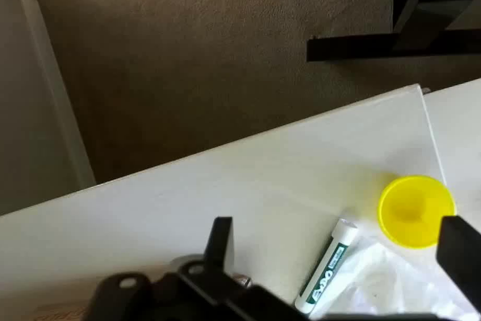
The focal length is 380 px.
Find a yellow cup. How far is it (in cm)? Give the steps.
Pixel: (415, 198)
Edge pixels: (393, 241), (434, 179)
Span in the image = √((434 − 393)² + (241 − 179)²) = 74 px
Physical span ≈ 5.9 cm
Distance = focal length × physical span / span in the image = 380 × 5.9 / 74 = 30.3 cm
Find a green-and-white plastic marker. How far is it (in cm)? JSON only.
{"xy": [343, 235], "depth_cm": 33.2}
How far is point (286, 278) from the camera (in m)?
0.36
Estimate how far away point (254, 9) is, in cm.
132.4
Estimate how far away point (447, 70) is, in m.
1.25
